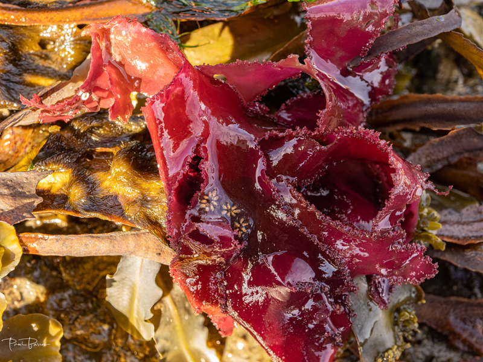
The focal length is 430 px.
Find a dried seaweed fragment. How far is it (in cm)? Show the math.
Location: (98, 245)
Opposite edges: (20, 242), (173, 252)
Span in the image = sqrt((173 - 20)^2 + (252 - 242)^2) = 153 px
Actual span ≈ 4.8 cm
Depth = focal length * actual span / span in the image = 430 * 4.8 / 153 = 13.5 cm
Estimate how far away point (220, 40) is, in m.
0.145
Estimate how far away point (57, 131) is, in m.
0.141
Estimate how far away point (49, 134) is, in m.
0.142
